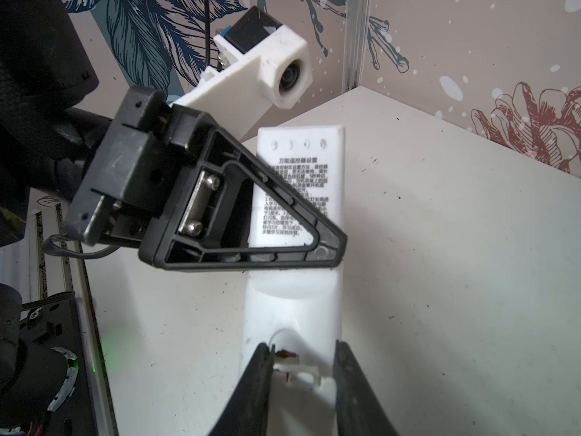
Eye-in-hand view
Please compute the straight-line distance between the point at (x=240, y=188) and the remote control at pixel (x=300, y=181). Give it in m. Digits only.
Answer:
0.033
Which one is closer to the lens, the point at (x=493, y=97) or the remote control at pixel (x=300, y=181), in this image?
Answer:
remote control at pixel (x=300, y=181)
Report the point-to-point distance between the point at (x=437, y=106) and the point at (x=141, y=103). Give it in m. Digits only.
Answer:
0.648
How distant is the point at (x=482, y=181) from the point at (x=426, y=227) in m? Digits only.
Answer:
0.154
